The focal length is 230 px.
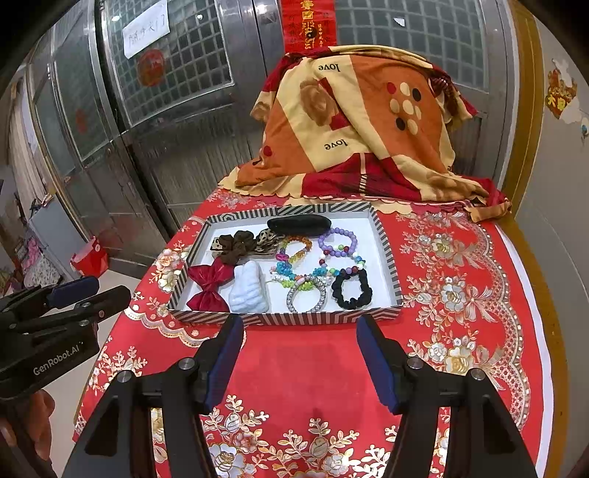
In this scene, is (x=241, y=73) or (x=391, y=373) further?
(x=241, y=73)

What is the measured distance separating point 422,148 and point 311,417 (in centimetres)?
58.7

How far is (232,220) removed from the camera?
1.463ft

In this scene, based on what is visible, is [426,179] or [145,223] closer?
[426,179]

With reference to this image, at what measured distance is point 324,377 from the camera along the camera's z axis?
241 millimetres

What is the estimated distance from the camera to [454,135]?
515 millimetres

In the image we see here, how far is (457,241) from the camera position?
1.171ft

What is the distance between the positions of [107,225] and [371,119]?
79.82 inches

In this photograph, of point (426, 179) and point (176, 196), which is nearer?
point (426, 179)

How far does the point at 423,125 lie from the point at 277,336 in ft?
1.91

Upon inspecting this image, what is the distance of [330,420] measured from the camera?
20.4cm

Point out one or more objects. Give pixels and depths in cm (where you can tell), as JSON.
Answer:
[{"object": "black scrunchie", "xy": [351, 289], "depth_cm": 32.0}, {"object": "silver ring band", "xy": [306, 299]}, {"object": "red bow", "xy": [208, 285], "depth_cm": 33.1}, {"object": "white clip", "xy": [249, 289], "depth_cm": 29.1}, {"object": "black oval case", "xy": [299, 223], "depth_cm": 38.4}, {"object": "striped-rim white tray", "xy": [383, 314], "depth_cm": 26.5}]

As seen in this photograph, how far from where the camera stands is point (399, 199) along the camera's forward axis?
1.499 ft

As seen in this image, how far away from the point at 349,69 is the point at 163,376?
66.8 cm

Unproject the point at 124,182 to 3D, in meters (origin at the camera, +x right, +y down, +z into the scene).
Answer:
(-0.948, -0.429, 0.931)

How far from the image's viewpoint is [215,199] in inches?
21.85

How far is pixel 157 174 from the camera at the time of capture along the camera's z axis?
954 millimetres

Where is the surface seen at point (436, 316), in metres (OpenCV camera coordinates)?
(0.195, 0.078, 0.268)
